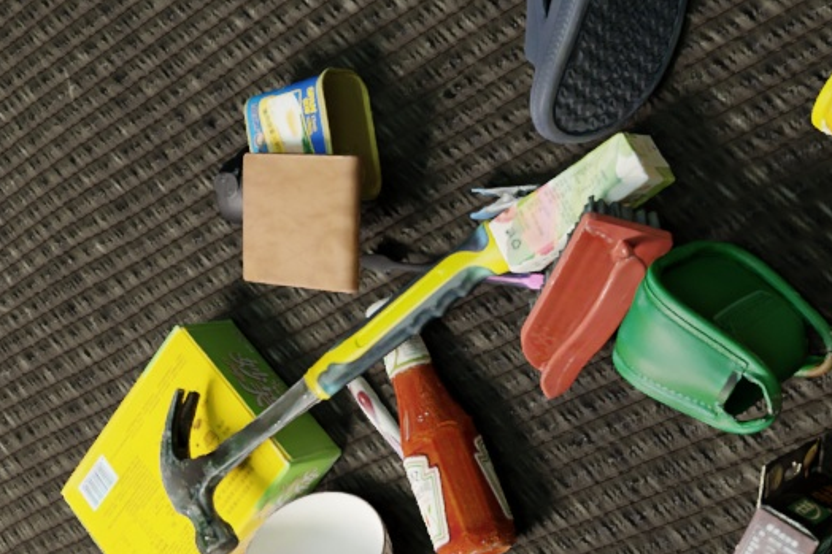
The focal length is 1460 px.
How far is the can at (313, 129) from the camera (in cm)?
112.4
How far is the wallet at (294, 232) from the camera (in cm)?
108.5
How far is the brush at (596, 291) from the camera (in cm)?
98.2
